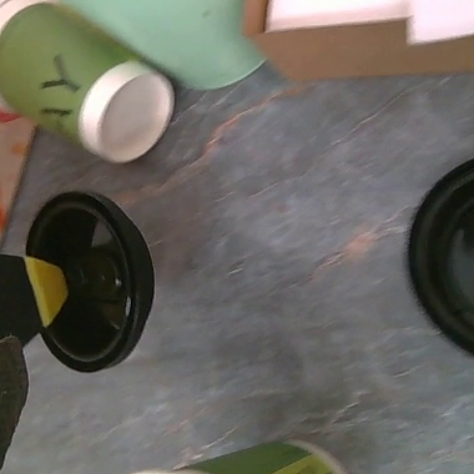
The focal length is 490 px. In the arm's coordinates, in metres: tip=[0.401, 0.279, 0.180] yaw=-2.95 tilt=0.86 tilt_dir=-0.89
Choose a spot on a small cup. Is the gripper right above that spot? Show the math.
Small cup: pixel (80, 76)
Where the gripper would land: (412, 347)
Offset right in the image ≈ -0.156 m
Offset up in the image ≈ 0.150 m
Image right, in the arm's axes = (cos(yaw), sin(yaw)) = (cos(-2.95), sin(-2.95)) = (-0.982, -0.190)
Image up, in the arm's axes = (-sin(yaw), cos(yaw)) = (0.190, -0.982)
Move = offset right × image right + offset up × image up = -0.156 × (-0.982, -0.190) + 0.150 × (0.190, -0.982) = (0.182, -0.118) m
Target = tip + move = (0.401, 0.279) + (0.182, -0.118) = (0.583, 0.161) m
Distance to move = √(0.182² + (-0.118)²) = 0.217 m
Lined up (within 0.02 m)? 0.217 ≥ 0.02, so no
